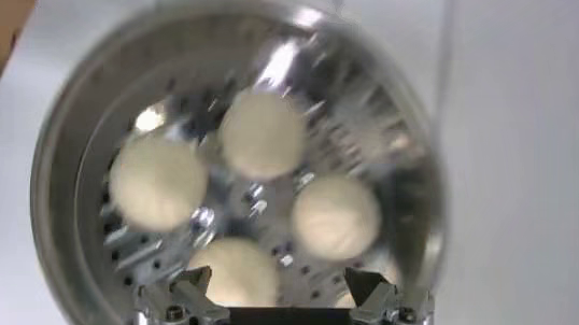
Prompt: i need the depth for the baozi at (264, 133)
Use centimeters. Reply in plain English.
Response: The camera is separated from the baozi at (264, 133) by 29.4 cm.

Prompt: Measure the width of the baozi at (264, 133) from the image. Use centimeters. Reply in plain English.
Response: The width of the baozi at (264, 133) is 7.5 cm.

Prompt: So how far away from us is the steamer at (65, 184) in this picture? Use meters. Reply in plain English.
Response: From the lens, the steamer at (65, 184) is about 0.249 m away.

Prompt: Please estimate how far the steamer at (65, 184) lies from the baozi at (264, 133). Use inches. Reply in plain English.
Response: The baozi at (264, 133) lies at a distance from the steamer at (65, 184) of about 6.1 in.

